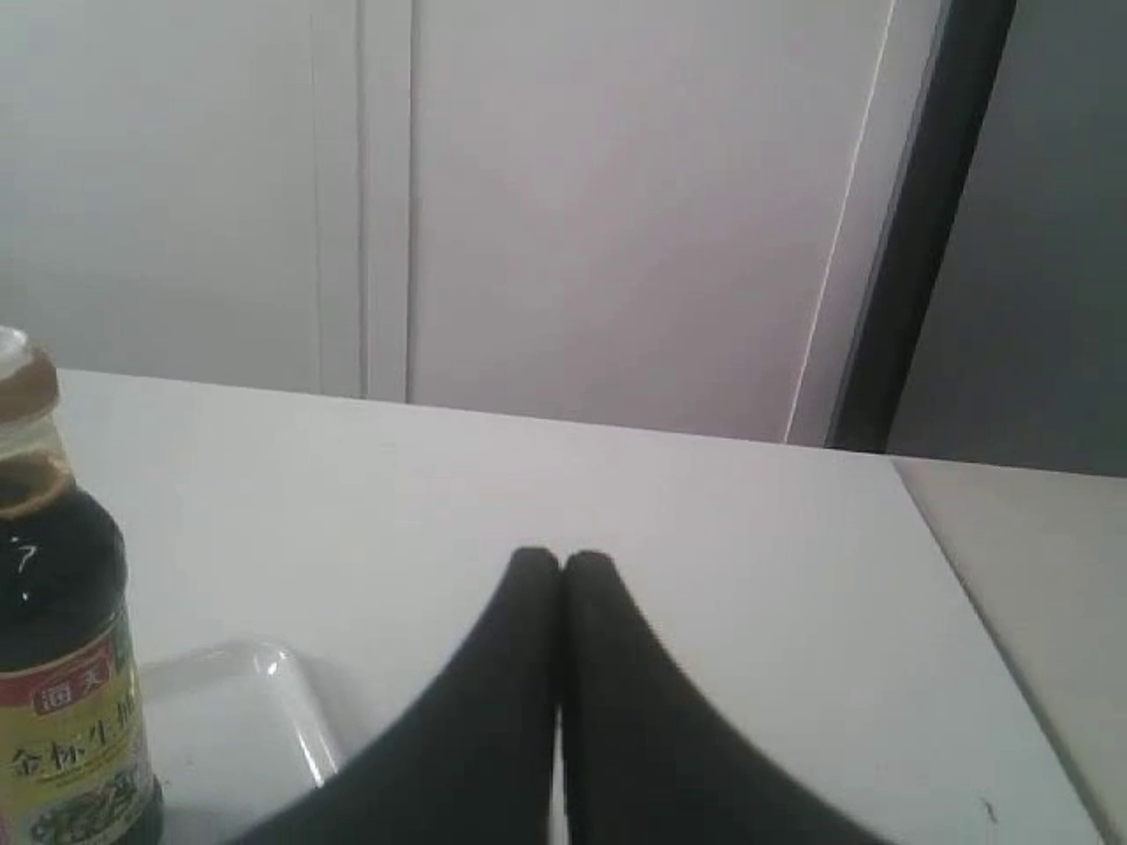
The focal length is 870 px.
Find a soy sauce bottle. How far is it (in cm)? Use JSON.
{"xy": [80, 784], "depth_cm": 31.2}
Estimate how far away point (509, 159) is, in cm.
111.5
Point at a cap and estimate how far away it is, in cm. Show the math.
Pixel: (29, 379)
Edges: (29, 340), (29, 418)
Span in pixels = 418 − 340 = 78 px
Actual span ≈ 2.5 cm
Depth = focal length × actual span / span in pixels = 870 × 2.5 / 78 = 27.9 cm
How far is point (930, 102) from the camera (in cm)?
95.1
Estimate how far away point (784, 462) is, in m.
0.719
